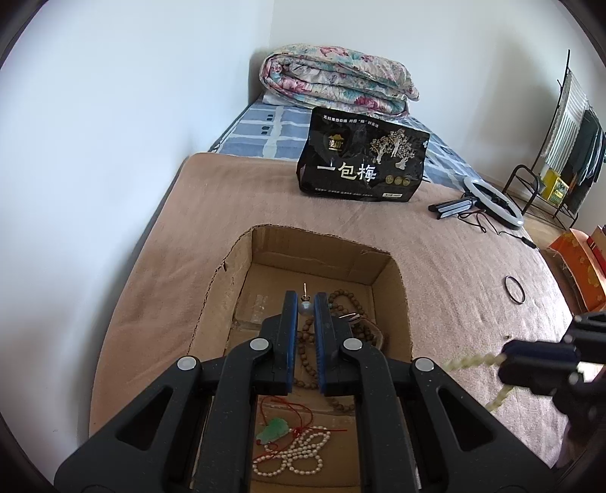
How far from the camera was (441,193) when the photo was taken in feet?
1.621

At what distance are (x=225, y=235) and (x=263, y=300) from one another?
0.383 ft

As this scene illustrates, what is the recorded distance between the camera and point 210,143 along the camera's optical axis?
540mm

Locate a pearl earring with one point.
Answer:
(305, 308)

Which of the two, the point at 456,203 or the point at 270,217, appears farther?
the point at 456,203

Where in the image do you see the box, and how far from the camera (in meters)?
(242, 266), 0.245 meters

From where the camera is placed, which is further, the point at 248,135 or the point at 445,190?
the point at 248,135

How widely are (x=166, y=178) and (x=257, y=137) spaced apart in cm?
33.5

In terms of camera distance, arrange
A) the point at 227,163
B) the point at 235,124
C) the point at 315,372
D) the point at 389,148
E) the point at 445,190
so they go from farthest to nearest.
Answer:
the point at 235,124 → the point at 445,190 → the point at 227,163 → the point at 389,148 → the point at 315,372

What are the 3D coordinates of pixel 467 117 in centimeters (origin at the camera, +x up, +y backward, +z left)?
(93.1, -128.2, -125.1)

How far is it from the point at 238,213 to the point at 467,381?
1.299ft

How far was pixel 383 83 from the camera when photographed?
0.820m

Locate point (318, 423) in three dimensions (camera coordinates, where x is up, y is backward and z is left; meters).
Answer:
(-0.161, -0.158, -0.013)

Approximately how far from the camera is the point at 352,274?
0.271m

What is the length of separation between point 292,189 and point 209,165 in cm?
17.4

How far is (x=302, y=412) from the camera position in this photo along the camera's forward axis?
165mm

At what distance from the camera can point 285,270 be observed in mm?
274

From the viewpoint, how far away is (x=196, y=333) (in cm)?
15.2

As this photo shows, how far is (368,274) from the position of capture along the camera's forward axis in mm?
267
